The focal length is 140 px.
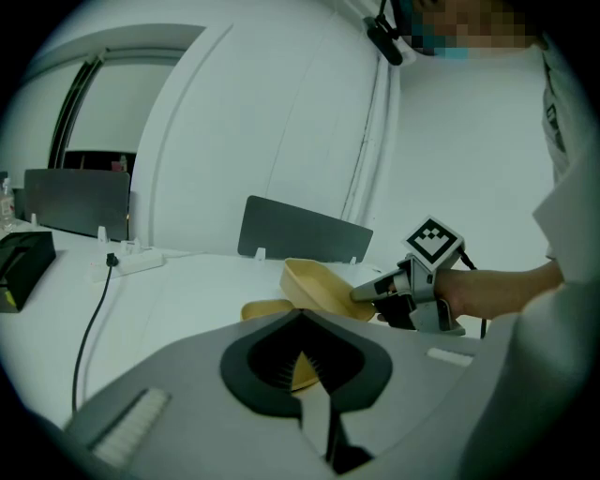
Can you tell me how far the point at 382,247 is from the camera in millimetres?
987

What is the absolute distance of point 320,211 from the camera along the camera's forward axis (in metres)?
0.794

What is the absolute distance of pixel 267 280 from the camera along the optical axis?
1.483 feet

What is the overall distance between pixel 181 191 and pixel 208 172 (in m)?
0.133

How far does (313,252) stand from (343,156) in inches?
23.74

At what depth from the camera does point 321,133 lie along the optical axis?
644 mm

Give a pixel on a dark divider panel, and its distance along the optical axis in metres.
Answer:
[305,232], 0.640 metres

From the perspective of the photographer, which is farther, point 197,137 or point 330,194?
point 330,194

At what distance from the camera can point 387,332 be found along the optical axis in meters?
0.066

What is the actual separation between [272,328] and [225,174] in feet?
1.993

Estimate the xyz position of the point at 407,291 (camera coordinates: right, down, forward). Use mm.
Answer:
(150, 71, 162)

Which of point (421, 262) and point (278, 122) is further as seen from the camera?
point (278, 122)

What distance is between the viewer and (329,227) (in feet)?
2.273

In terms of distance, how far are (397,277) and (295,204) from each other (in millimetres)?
602

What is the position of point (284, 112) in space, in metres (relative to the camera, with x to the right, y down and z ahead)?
(-0.067, -0.596, 0.524)

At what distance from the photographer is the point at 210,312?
254 mm

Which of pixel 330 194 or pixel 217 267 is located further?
pixel 330 194

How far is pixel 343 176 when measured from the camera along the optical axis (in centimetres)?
80.0
